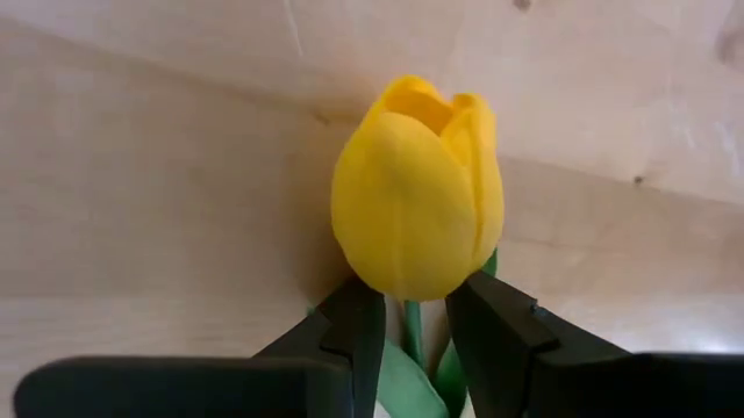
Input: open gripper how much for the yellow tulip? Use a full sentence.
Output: The width of the yellow tulip is 3.6 centimetres.
